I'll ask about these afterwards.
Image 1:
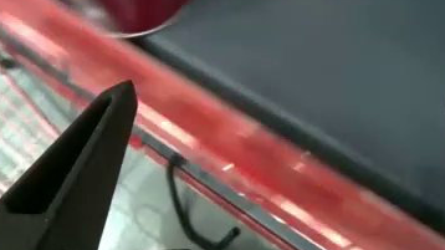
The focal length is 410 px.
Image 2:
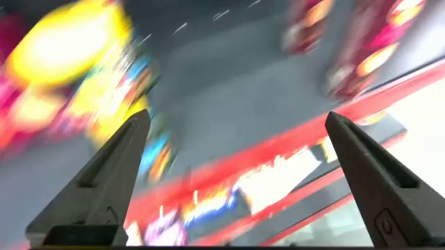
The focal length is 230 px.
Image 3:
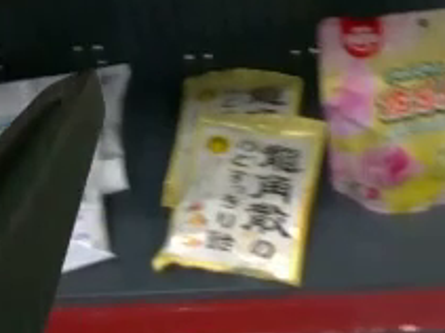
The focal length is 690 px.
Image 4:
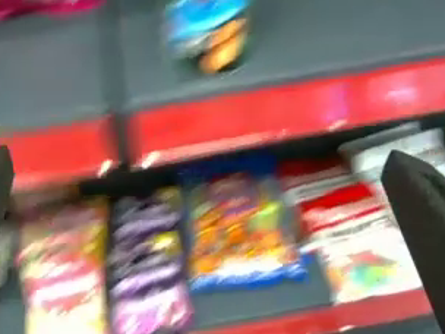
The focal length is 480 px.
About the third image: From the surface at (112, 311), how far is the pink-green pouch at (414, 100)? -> 32.9 cm
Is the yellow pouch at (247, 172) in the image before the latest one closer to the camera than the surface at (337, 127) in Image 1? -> no
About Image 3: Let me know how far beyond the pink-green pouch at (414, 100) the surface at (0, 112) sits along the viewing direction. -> 15.7 cm
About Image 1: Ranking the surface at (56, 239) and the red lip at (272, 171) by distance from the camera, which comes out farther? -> the red lip at (272, 171)
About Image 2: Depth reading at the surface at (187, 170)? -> 32.8 cm
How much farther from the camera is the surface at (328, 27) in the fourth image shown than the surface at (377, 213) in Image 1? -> 26.4 cm
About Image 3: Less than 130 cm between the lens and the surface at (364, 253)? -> yes
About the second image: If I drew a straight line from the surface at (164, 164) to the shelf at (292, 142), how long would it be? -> 19.9 cm
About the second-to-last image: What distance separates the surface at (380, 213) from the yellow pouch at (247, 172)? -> 13.9 cm
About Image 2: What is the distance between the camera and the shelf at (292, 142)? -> 36.0 cm
